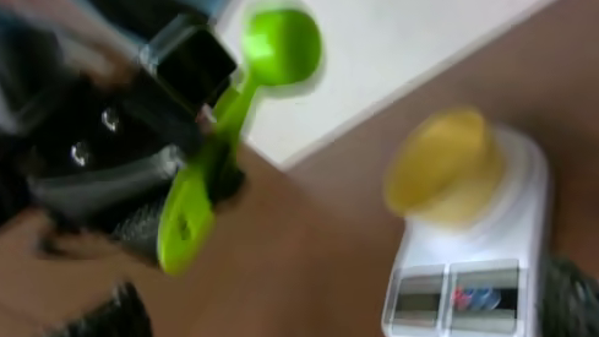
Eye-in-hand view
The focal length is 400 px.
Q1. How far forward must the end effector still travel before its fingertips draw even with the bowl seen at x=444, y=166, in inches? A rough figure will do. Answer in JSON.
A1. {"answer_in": 12}

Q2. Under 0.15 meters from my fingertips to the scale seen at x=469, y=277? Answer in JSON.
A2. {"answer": false}

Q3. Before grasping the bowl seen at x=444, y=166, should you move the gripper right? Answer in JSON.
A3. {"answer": true}

